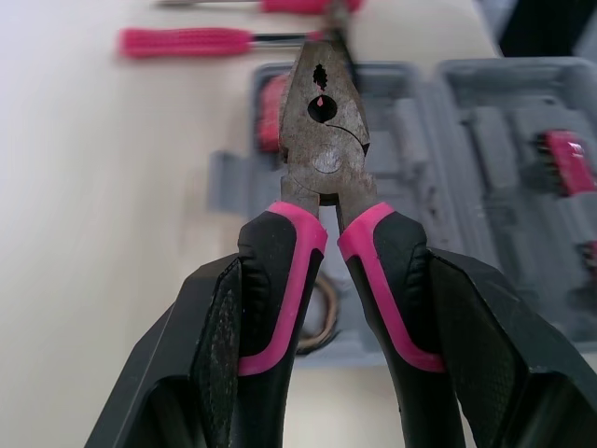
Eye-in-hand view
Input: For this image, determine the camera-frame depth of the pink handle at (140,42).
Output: 10.9 inches, roughly.
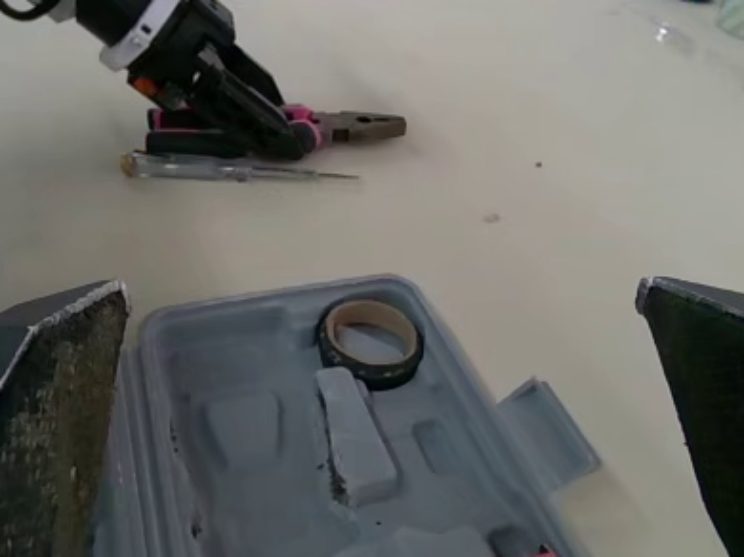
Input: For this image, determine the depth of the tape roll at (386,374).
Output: 11.4 inches, roughly.
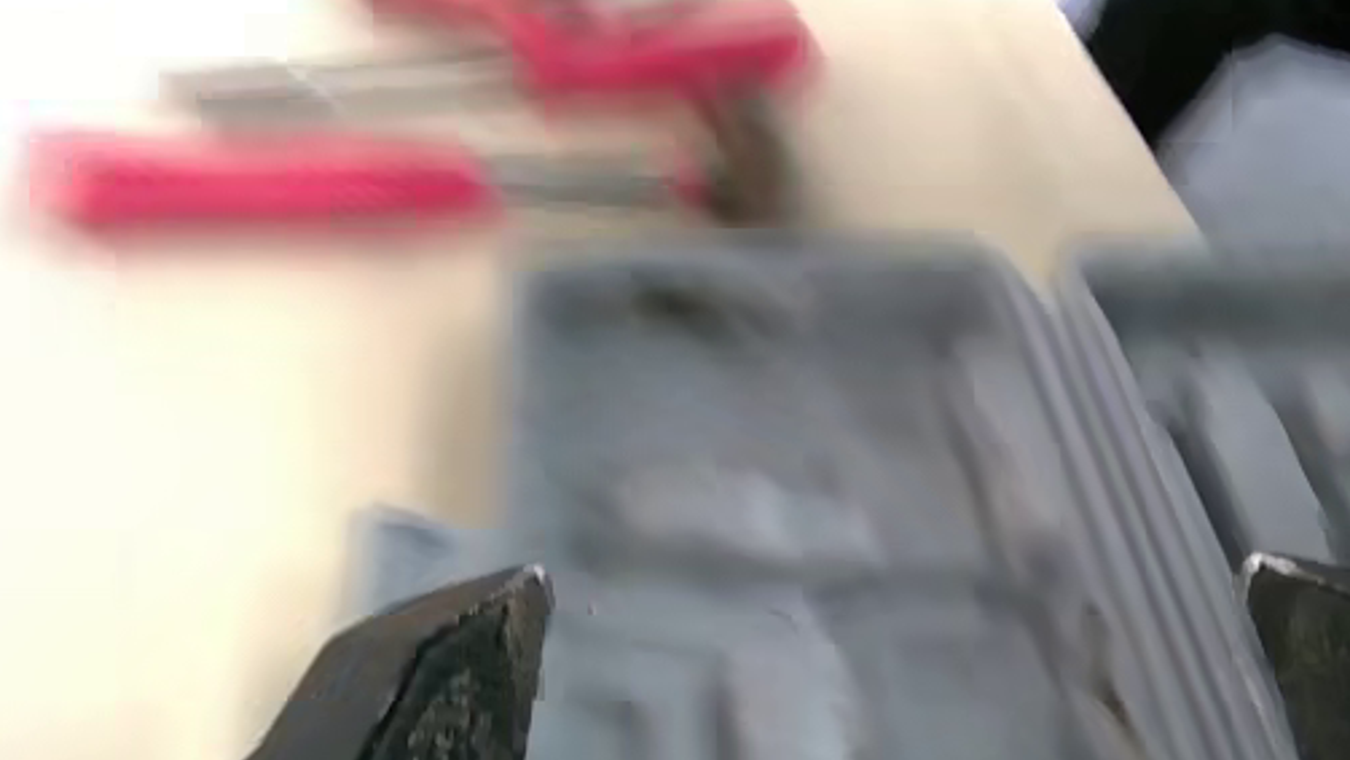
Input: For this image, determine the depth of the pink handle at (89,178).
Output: 9.9 inches, roughly.
